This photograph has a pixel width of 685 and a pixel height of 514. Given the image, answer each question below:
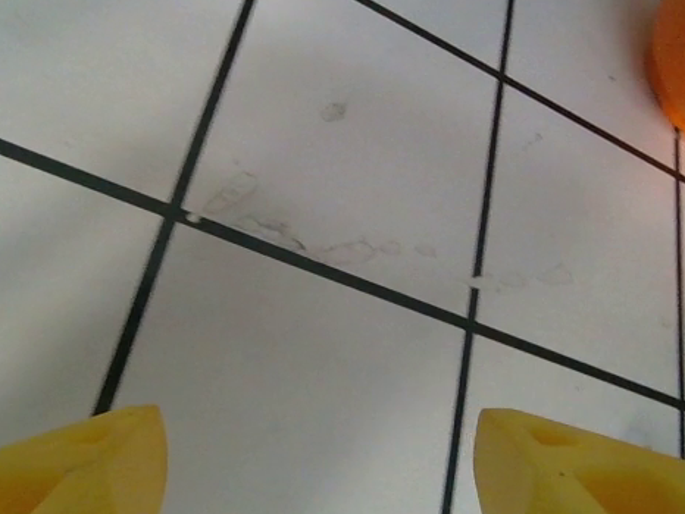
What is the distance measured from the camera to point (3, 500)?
7.2 cm

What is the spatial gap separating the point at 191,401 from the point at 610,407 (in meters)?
0.146

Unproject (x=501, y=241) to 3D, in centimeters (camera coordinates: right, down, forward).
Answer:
(5.5, -0.6, 20.4)

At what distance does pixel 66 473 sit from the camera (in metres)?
0.070

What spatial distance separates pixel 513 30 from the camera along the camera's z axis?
9.19 inches

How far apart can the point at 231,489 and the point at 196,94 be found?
106mm

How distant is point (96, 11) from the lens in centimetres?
15.4

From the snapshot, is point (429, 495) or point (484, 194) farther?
point (484, 194)

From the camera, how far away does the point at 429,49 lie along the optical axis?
21.0 cm

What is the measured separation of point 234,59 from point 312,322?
0.269 ft

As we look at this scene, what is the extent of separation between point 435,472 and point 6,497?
125 mm

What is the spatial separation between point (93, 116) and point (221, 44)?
1.80 inches

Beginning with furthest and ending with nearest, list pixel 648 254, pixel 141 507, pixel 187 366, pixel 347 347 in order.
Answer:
pixel 648 254 > pixel 347 347 > pixel 187 366 > pixel 141 507

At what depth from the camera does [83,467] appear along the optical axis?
0.070m

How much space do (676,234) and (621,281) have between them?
4.5cm

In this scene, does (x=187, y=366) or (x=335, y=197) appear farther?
(x=335, y=197)

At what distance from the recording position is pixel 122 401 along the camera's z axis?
5.38 inches

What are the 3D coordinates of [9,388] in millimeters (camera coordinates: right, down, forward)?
(-74, 29, 126)

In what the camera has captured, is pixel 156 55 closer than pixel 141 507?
No

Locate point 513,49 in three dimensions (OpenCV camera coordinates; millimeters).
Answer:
(68, -83, 230)

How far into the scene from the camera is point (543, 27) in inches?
9.56

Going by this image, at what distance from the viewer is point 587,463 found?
0.075 m

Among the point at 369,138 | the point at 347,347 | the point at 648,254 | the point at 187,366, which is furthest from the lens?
the point at 648,254
